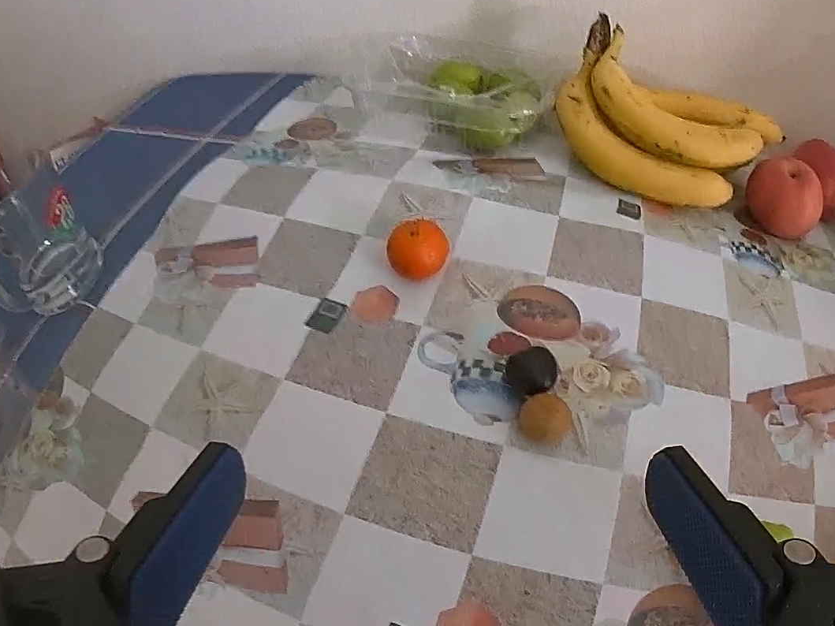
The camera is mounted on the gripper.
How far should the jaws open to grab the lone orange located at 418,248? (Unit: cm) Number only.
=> 4.0
